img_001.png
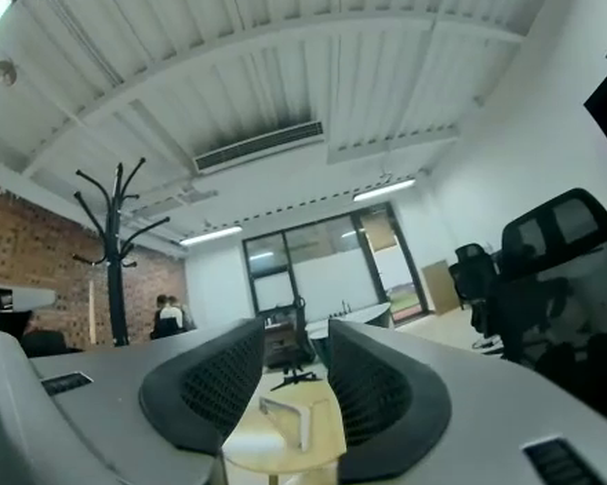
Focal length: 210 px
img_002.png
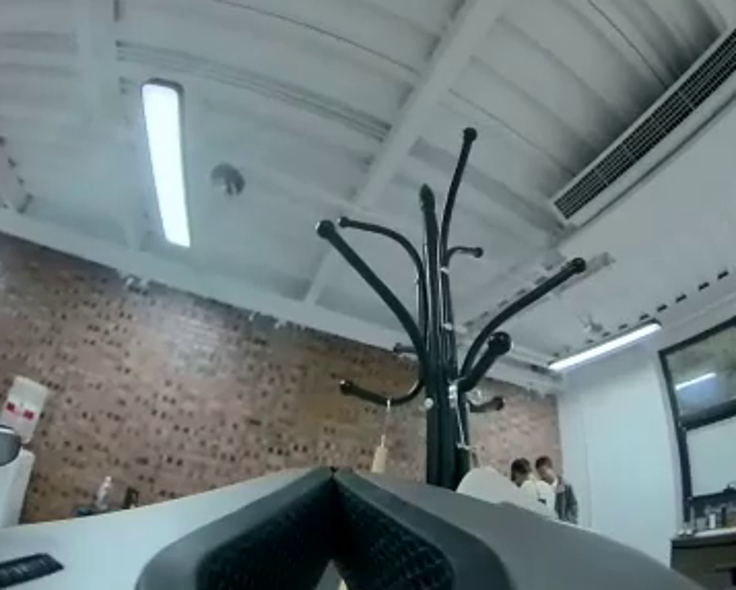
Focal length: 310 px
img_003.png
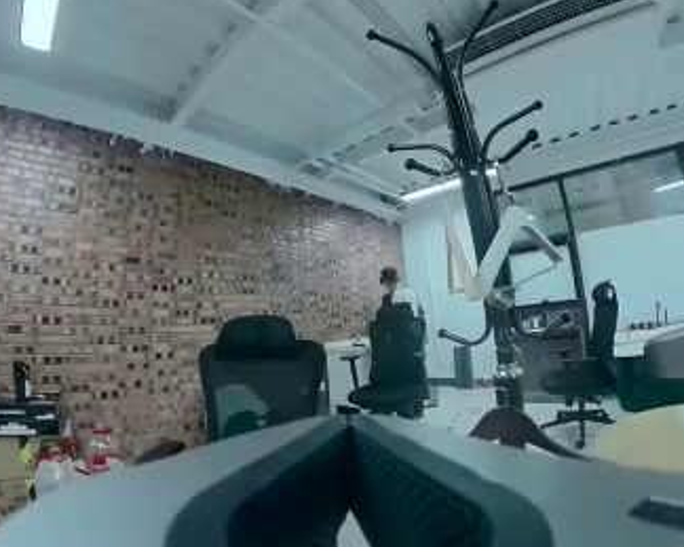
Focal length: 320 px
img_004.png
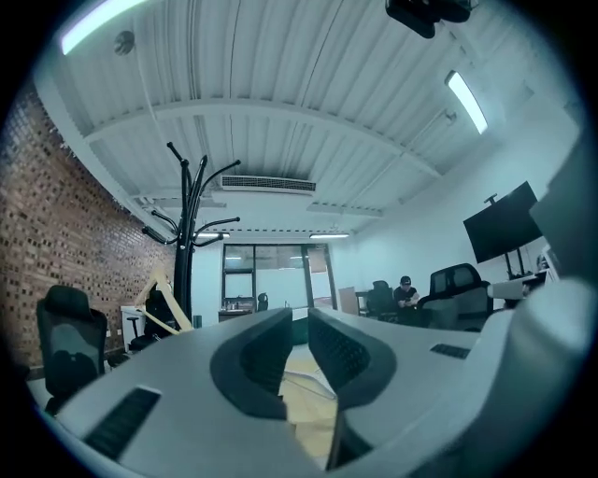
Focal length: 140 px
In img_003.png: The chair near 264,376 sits 1.6 m from the camera.
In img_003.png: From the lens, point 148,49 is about 2.2 m away.
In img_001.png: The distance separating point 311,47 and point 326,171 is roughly 2.6 m.
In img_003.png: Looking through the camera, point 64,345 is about 2.1 m away.
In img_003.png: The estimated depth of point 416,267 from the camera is 6.5 m.
